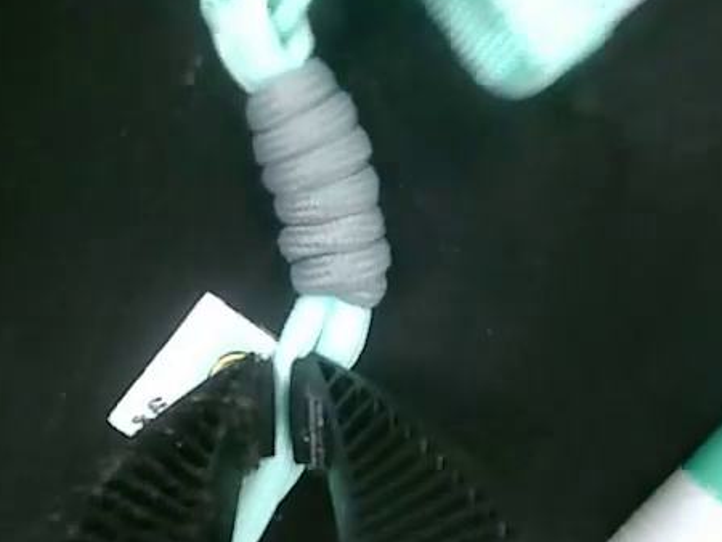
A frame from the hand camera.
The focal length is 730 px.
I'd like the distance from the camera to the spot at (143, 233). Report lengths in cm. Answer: Roughly 12.0 centimetres.
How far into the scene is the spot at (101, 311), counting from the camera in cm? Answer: Looks like 12.3 centimetres.
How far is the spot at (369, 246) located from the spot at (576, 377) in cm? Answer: About 5.0 centimetres, straight-line.
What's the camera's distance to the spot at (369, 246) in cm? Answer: I'd say 11.9 centimetres.
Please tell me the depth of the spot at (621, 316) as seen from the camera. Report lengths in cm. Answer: The camera is 13.6 centimetres from the spot at (621, 316).
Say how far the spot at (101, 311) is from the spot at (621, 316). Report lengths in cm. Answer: Close to 9.3 centimetres.
